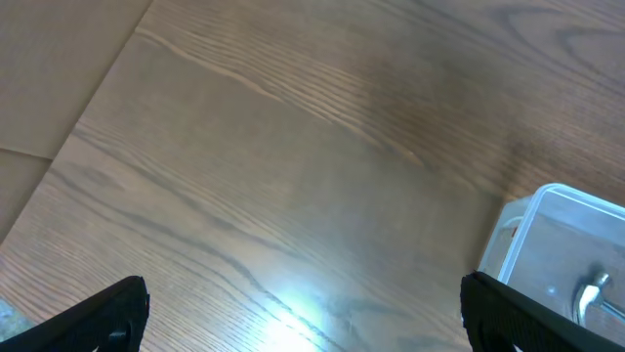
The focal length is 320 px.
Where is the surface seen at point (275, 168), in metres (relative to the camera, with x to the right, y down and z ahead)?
(-0.055, -0.011, 0.453)

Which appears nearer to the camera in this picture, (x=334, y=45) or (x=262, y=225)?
(x=262, y=225)

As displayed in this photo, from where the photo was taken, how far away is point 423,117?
442mm

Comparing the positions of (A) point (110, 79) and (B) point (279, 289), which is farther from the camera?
(A) point (110, 79)

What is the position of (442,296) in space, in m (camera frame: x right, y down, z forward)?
(0.161, 0.151, 0.397)

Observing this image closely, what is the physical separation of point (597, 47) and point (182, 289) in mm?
662

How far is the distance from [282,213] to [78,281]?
0.319m

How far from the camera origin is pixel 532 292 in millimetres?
384

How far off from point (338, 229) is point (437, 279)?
14.0cm

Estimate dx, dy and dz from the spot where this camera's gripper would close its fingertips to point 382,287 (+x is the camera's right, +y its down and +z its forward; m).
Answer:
(0.088, 0.110, 0.312)

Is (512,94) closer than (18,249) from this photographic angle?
Yes

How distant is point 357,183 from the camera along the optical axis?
0.436 m

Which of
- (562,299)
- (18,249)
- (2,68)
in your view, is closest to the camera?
(562,299)

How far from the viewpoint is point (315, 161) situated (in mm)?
448

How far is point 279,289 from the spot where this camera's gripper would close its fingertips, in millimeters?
350

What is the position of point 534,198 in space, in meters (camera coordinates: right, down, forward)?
(0.219, 0.023, 0.313)

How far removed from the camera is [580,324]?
37.1 centimetres

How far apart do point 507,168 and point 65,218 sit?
25.26 inches

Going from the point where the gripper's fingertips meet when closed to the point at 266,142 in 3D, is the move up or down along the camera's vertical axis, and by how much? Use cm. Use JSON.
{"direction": "up", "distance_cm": 8.3}

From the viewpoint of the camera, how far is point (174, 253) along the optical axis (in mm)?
448

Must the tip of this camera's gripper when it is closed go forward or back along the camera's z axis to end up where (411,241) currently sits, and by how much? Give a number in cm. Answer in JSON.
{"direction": "forward", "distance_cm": 31.8}

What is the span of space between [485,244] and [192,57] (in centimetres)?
50.7

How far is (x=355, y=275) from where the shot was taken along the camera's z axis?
414mm

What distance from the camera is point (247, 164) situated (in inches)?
18.06

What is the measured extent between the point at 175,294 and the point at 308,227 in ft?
0.682

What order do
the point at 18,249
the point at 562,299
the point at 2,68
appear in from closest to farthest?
the point at 562,299
the point at 2,68
the point at 18,249

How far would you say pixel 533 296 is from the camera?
0.383 m
